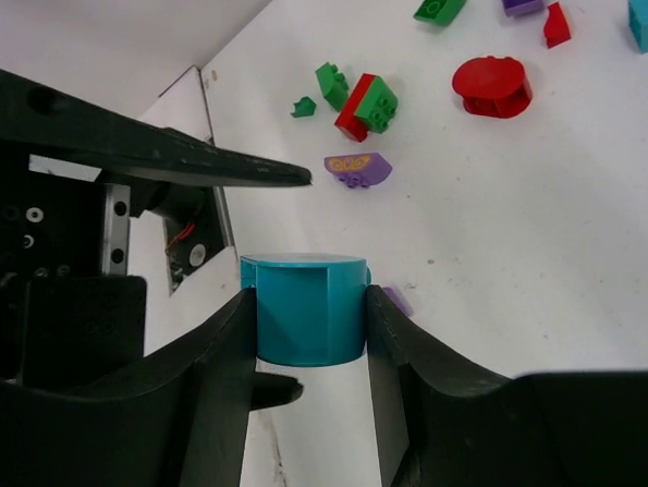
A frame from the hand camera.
Depth comparison of pixel (247, 211) and pixel (20, 299): the farther is pixel (247, 211).
Depth comparison of pixel (504, 207) and pixel (573, 295): the farther is pixel (504, 207).
Depth comparison of pixel (535, 112) and pixel (374, 179): the farther is pixel (374, 179).
Pixel (321, 372) lies at roughly 400 mm from the camera.
Straight-line distance, pixel (535, 112) to pixel (321, 372): 295 mm.
The estimated distance from pixel (504, 207) to pixel (247, 211) is 308 mm.
Straight-line distance, pixel (20, 299) to pixel (374, 179): 327 mm.
